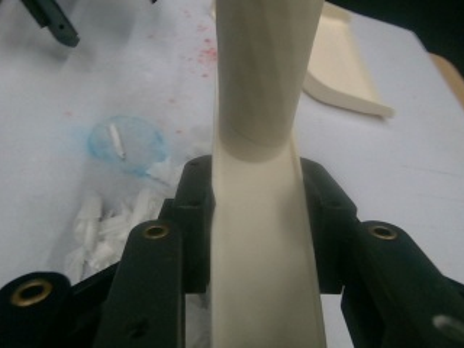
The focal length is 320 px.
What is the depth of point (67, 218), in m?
0.16
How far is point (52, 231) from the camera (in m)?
0.16
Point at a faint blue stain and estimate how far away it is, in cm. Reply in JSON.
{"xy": [141, 138], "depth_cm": 20.4}
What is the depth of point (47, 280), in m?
0.06
